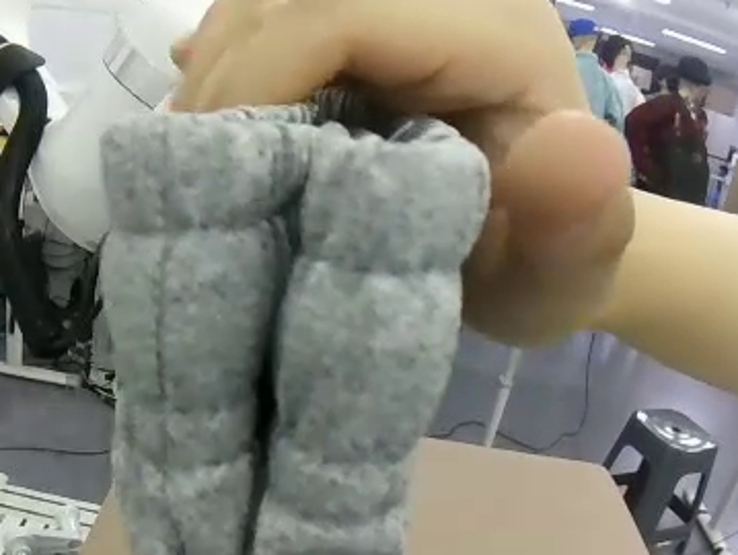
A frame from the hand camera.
Which object has the greater depth, pixel (689, 142) or pixel (669, 500)? Pixel (689, 142).
camera to pixel (732, 72) distance pls
Round it. 6.3 m.
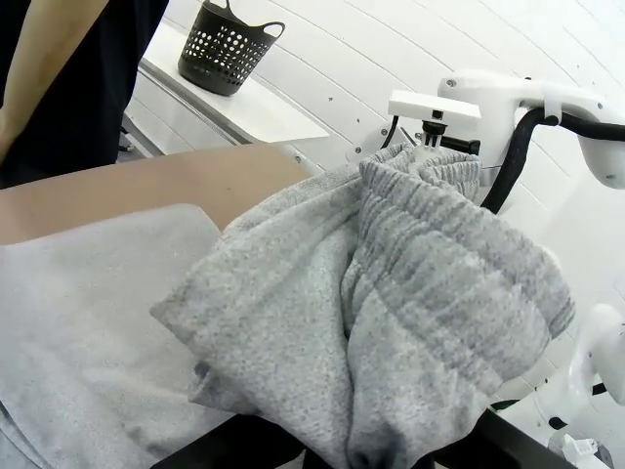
Which object has the greater depth, pixel (574, 225) or pixel (58, 218)? Pixel (574, 225).
camera to pixel (175, 200) distance pls
Round it. 0.4 m.
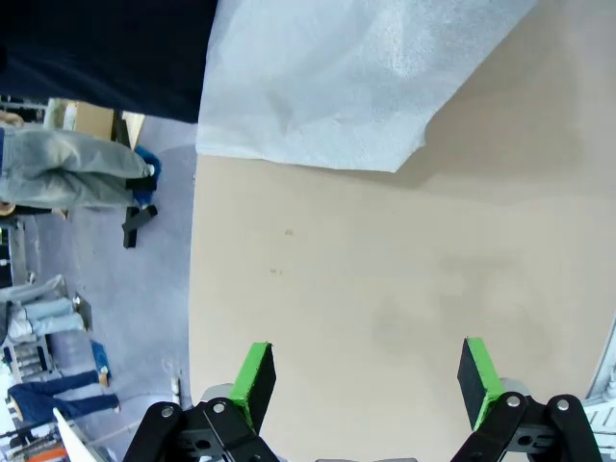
Which object has the greater depth, pixel (295, 202) or pixel (223, 330)? Pixel (223, 330).
camera to pixel (367, 315) distance pls
Round it. 0.4 m.
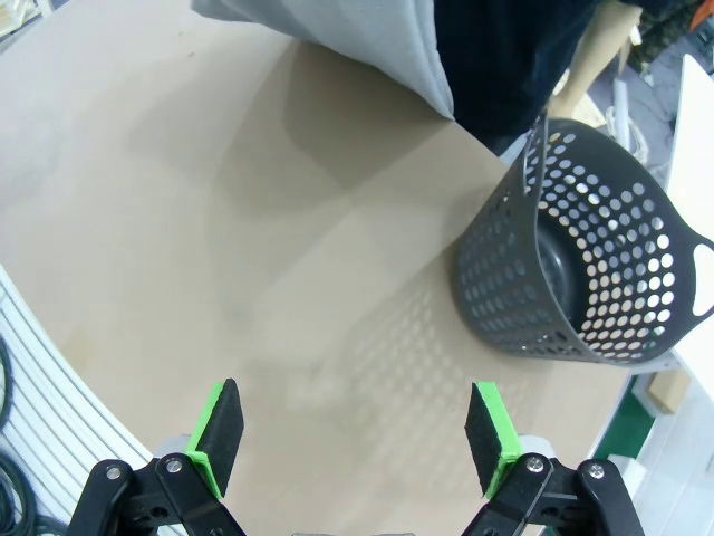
Which object has the greater depth, pixel (502, 265) or pixel (528, 389)? Pixel (528, 389).
camera to pixel (572, 266) distance pls
Round it. 0.5 m.
